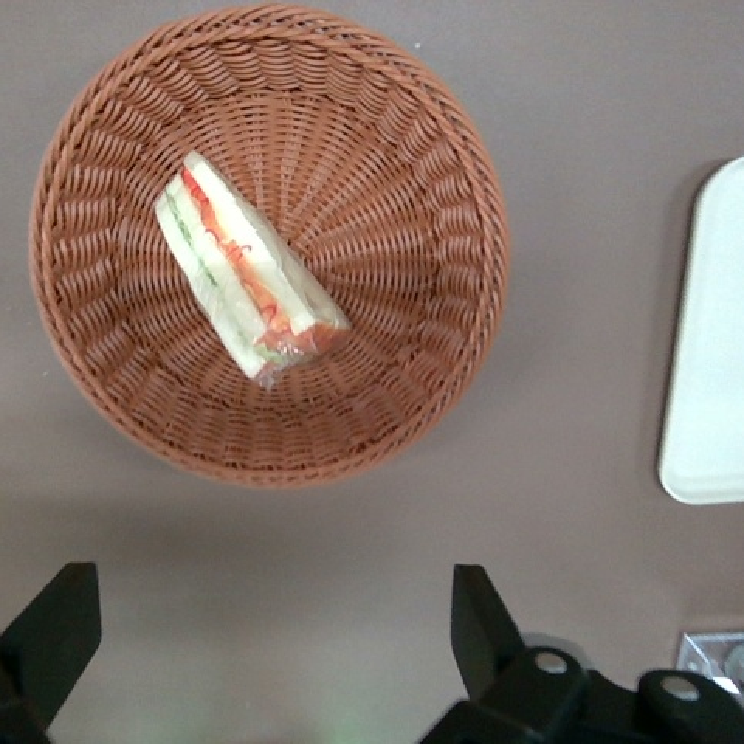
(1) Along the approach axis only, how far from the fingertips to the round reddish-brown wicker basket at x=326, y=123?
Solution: 24.6 cm.
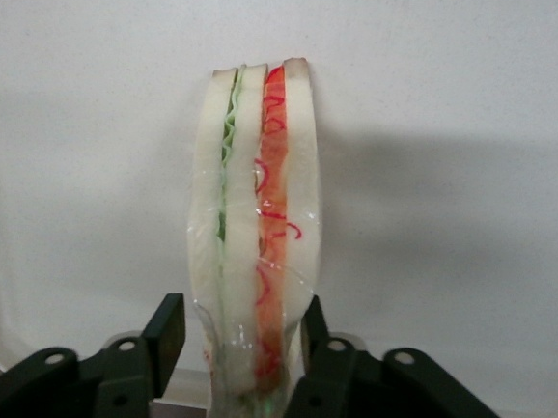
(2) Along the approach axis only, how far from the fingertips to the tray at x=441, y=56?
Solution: 3.0 cm.
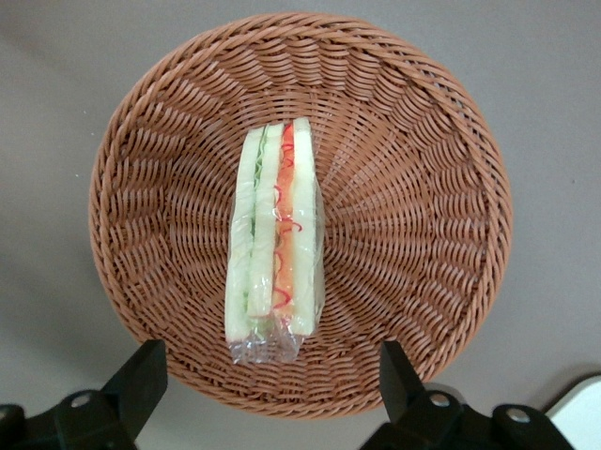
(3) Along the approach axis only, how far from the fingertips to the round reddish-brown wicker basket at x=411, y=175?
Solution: 12.6 cm.
